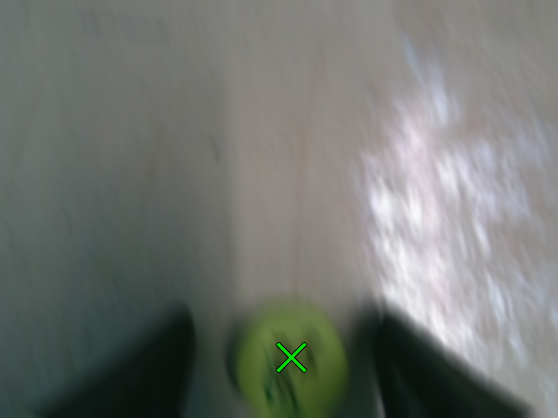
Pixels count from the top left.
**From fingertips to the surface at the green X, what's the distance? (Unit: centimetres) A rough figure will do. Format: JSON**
{"estimate_cm": 1}

